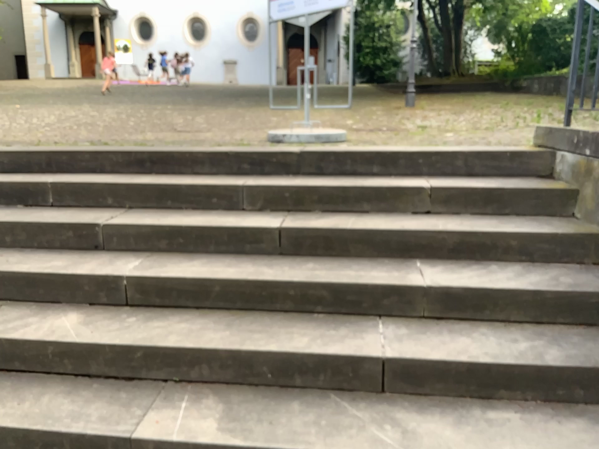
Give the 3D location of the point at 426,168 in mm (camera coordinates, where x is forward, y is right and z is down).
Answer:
(2725, 714, -306)

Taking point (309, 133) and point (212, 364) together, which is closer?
point (212, 364)

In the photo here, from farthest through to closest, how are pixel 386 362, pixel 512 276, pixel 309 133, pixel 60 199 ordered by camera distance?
pixel 309 133
pixel 60 199
pixel 512 276
pixel 386 362

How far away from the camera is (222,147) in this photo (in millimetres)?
3061

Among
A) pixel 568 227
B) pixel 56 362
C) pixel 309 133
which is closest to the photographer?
pixel 56 362

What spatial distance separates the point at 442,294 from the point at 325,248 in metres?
0.64

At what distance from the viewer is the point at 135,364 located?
1.94 m

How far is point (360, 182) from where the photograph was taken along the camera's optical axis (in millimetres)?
2684

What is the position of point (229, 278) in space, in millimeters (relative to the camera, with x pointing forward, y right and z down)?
(2209, -287, 236)

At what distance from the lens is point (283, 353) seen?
1.89 meters

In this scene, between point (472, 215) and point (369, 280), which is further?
point (472, 215)

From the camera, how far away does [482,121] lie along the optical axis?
14.2 ft

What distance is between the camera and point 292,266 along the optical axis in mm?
2312

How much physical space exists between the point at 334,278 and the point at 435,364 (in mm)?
560

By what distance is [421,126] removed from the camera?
13.7ft

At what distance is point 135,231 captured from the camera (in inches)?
100

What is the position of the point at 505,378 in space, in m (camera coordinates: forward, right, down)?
(1.77, 0.74, 0.54)

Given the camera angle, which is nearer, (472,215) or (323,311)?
(323,311)

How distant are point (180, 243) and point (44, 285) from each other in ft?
2.11

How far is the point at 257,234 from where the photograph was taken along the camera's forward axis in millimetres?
2502

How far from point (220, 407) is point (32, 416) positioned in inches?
24.9

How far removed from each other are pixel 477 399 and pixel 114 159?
2414 millimetres

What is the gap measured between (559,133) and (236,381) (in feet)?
7.23
